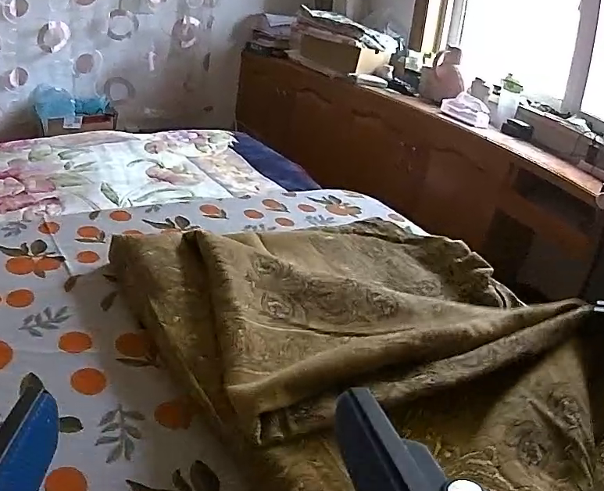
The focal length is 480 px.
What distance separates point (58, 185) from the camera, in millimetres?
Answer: 1027 mm
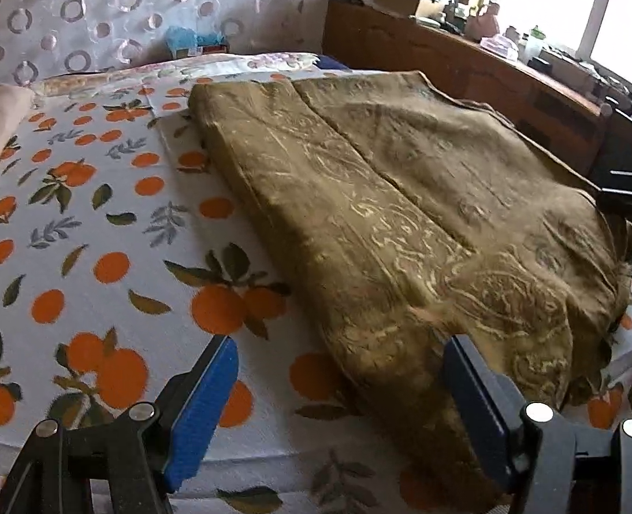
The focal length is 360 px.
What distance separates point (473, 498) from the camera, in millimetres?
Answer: 91 mm
